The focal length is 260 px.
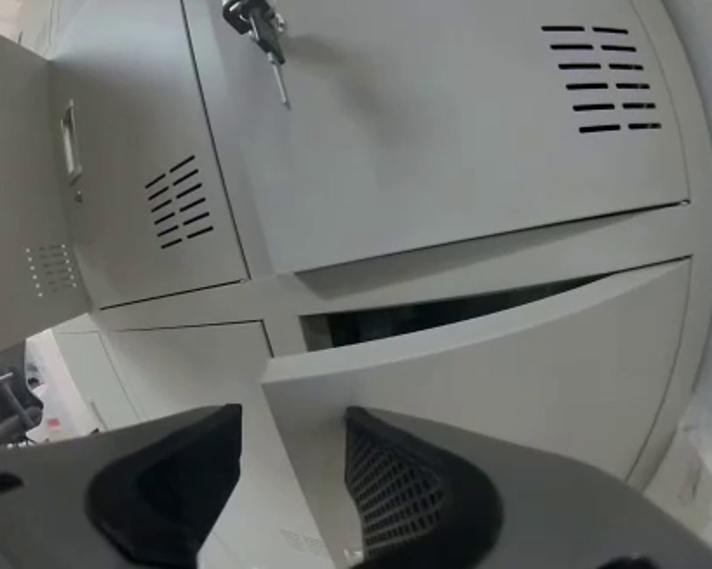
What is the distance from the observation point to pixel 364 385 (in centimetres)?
11.0

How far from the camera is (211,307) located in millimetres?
191

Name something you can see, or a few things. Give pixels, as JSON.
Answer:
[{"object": "key", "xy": [258, 21]}]

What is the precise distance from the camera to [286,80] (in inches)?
4.68

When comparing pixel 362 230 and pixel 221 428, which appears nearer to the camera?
pixel 221 428

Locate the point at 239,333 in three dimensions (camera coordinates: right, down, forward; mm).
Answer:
(-91, 39, 192)

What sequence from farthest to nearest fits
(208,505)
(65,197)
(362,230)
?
(65,197)
(362,230)
(208,505)

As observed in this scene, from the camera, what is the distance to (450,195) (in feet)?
0.419

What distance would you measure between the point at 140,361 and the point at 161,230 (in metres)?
0.179

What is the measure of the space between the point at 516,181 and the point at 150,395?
41.2cm

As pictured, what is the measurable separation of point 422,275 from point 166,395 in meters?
0.306

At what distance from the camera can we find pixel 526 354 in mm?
119

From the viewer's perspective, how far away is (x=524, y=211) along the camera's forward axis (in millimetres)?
125

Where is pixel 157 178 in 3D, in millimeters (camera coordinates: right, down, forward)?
(-160, -91, 168)

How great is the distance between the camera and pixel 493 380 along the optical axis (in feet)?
0.389

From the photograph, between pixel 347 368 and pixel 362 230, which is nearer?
pixel 347 368

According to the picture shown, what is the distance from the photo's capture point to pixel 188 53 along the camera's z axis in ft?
0.437

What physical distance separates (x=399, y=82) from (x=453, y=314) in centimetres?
13.3
